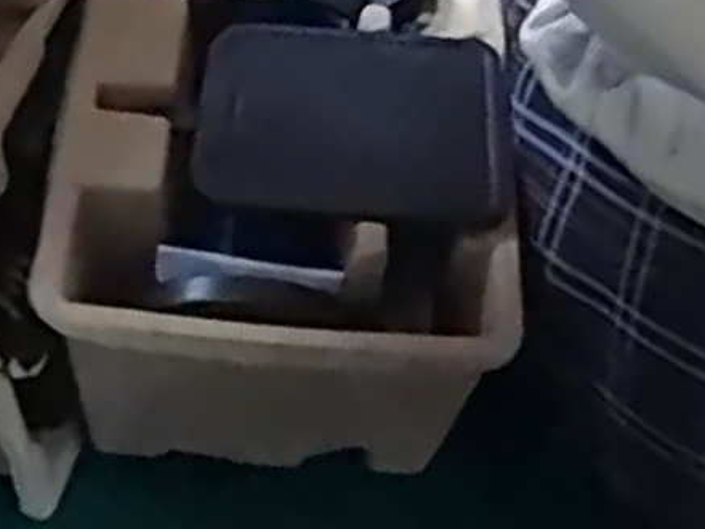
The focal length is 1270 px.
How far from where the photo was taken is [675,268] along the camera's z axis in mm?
348

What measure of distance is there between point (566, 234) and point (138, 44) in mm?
156

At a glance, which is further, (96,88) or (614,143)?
(96,88)

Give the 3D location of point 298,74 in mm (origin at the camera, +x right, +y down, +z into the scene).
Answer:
(-18, -65, 429)

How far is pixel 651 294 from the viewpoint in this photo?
35.6cm

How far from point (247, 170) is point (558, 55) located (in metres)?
0.10

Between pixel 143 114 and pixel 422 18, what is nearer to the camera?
pixel 143 114

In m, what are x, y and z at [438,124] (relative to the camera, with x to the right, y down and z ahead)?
(0.028, -0.046, 0.419)

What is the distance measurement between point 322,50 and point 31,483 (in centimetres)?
17.9

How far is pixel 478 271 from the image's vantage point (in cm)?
39.4

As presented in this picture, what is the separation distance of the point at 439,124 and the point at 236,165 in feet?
0.23

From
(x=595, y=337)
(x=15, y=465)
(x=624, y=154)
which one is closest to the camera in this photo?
(x=624, y=154)

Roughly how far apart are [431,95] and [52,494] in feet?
0.62

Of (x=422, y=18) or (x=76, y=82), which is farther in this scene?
(x=422, y=18)

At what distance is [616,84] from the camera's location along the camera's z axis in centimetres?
34.3

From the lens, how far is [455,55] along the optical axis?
439 millimetres

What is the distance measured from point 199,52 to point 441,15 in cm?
9.3

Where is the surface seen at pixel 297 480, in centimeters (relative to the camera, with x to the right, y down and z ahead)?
(-2.0, 7.8, 46.9)

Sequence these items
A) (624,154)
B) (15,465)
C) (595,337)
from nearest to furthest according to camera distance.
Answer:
(624,154) → (595,337) → (15,465)

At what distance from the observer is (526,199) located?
15.88 inches

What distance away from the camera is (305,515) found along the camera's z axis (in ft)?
1.50

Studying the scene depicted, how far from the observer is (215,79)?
42.2 centimetres

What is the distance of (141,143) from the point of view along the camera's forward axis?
0.40 m
